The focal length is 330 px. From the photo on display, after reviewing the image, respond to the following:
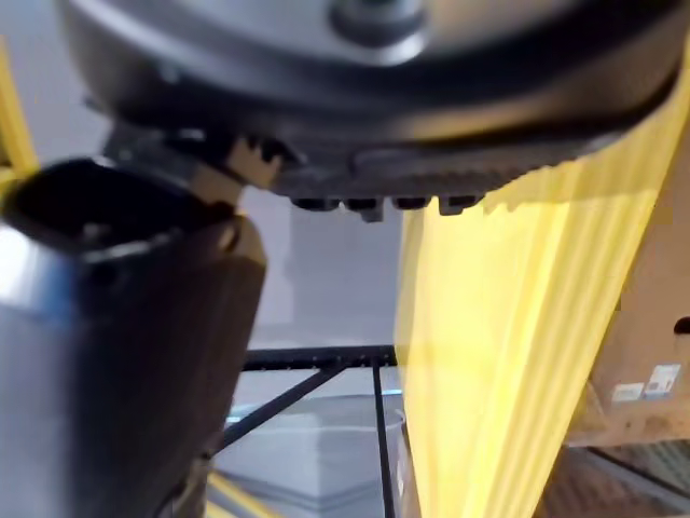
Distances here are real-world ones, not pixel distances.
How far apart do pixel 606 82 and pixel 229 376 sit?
0.08m

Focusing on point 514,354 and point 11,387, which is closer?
point 11,387

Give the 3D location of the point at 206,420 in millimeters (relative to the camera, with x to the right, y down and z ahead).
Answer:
(-27, 29, 61)

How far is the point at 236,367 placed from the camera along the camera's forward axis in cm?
6.8

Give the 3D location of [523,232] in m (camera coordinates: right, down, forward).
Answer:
(0.072, -0.015, 0.138)

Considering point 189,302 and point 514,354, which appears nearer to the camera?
point 189,302

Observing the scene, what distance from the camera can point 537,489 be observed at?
194 millimetres

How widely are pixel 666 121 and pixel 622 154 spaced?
1.4 centimetres

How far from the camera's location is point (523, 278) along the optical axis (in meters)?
0.14

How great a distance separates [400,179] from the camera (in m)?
0.07

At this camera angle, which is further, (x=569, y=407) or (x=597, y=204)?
(x=569, y=407)

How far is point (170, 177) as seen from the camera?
1.98 inches

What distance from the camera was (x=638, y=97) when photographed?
0.05 m

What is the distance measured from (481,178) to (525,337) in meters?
0.10

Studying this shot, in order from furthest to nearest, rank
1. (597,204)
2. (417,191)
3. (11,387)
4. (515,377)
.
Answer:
(515,377), (597,204), (417,191), (11,387)

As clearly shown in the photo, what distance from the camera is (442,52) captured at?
43 millimetres

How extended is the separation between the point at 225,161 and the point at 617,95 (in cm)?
6.2

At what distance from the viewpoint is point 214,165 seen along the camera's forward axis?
54 mm

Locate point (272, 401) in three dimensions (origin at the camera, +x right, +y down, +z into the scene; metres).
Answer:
(-0.169, 0.282, 0.680)

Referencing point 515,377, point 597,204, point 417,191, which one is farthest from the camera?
point 515,377

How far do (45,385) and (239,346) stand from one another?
0.03 metres

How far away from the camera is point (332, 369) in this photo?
2.485 ft
